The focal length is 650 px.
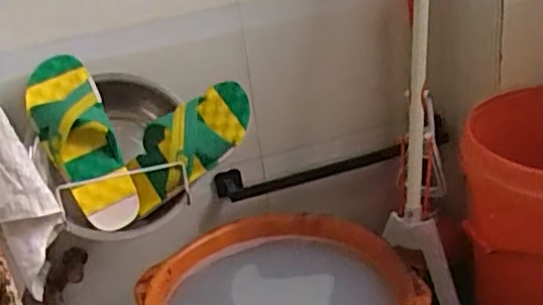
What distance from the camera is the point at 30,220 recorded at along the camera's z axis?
84.3 centimetres

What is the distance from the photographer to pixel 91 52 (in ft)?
3.321

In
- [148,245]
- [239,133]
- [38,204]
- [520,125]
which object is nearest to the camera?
[38,204]

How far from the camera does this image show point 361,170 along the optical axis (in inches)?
46.62

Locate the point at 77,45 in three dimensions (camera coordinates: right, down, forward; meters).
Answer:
(-0.301, -0.165, 0.999)

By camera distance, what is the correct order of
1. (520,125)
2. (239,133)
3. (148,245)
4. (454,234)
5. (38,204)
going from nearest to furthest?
(38,204) < (239,133) < (520,125) < (148,245) < (454,234)

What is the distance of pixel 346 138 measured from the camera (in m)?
1.223

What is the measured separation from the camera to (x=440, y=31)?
114.8 cm

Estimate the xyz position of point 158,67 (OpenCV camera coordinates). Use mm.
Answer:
(-184, -140, 1056)

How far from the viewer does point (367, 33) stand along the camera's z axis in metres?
1.161

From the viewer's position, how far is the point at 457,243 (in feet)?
4.377

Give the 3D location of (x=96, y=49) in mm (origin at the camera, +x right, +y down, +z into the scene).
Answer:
(-275, -161, 1011)

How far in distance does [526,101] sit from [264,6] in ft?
1.473

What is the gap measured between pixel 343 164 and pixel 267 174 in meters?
0.141

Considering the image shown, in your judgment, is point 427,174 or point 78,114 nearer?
point 78,114

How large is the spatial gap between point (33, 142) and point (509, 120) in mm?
752

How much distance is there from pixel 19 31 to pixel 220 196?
0.447 m

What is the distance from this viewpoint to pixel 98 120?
939mm

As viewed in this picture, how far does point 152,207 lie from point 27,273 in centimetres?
19.7

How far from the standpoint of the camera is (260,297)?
0.966 m

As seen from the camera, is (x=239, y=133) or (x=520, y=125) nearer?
(x=239, y=133)

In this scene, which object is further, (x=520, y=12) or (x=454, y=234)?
(x=454, y=234)

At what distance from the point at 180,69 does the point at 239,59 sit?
0.355ft
